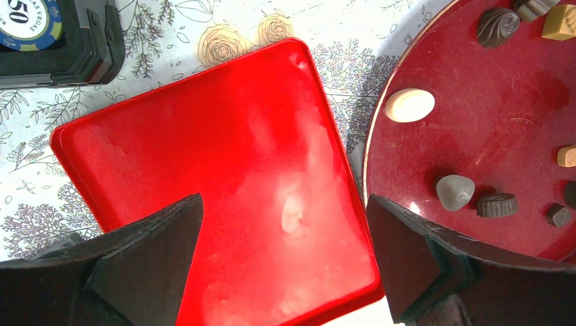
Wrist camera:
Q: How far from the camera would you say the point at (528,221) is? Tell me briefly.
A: It's about 11.3 inches away.
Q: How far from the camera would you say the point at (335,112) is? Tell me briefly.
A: It's about 9.4 inches away.
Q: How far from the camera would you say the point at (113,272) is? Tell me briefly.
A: It's about 2.9 inches away.
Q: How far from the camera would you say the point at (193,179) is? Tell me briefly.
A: It's about 9.3 inches away.
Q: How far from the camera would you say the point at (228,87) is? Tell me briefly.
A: It's about 8.8 inches away.
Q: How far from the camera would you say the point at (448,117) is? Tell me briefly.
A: It's about 9.8 inches away.
